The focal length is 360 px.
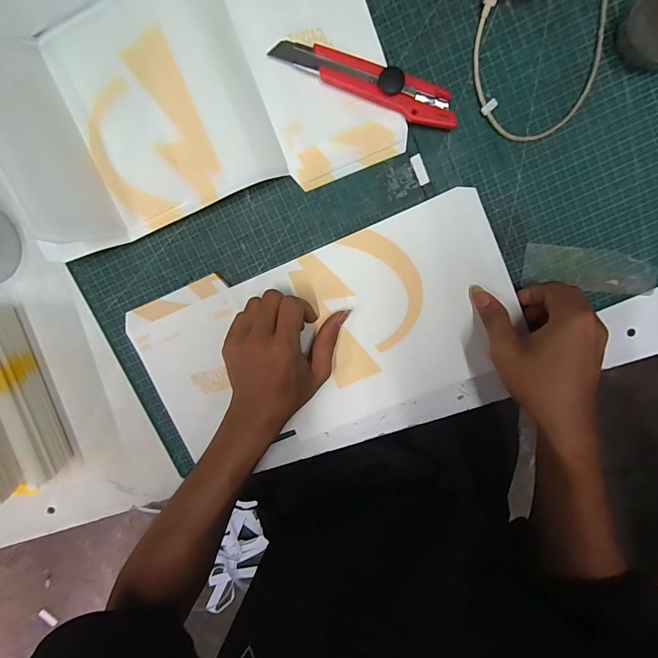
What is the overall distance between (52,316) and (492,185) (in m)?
0.459

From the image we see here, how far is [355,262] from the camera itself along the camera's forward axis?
0.339 meters

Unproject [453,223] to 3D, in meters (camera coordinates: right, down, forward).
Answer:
(0.116, -0.098, 0.330)

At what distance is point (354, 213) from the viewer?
0.341 metres

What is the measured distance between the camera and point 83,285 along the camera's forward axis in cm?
36.3

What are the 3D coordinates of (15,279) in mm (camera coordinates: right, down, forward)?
(-322, -51, 365)

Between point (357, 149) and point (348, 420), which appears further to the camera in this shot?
point (348, 420)

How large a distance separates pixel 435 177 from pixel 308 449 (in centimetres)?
30.4

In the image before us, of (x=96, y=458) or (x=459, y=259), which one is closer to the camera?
(x=459, y=259)

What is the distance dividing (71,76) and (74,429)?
349mm

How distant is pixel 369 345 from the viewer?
0.354 meters

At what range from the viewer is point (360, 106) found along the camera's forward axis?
31.6cm

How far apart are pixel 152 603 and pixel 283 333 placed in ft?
0.883

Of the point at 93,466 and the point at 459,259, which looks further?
the point at 93,466

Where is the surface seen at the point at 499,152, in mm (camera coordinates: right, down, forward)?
(157, -163, 327)

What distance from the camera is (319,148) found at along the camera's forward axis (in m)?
0.323

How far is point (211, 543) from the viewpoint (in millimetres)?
359

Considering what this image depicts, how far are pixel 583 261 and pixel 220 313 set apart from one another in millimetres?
352

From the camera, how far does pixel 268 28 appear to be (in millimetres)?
308

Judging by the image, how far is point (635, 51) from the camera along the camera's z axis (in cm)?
29.0

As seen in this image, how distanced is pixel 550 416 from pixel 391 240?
0.198 metres
